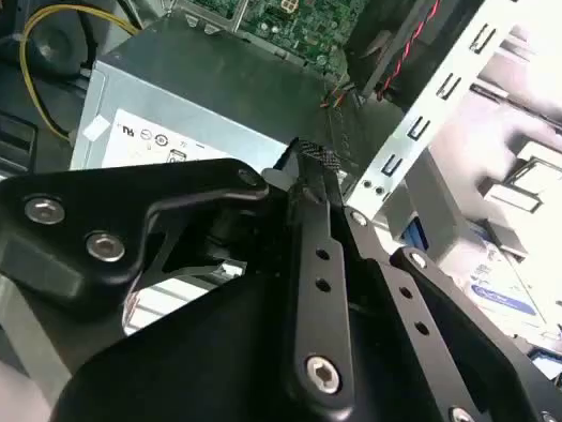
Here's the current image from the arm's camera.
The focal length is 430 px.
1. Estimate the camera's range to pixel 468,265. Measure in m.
0.272 m
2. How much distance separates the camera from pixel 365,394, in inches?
3.0 in
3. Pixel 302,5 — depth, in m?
0.303 m
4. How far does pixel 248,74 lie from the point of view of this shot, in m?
0.268 m
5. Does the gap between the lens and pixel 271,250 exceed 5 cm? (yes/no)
yes
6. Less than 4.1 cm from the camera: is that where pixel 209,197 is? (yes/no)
no
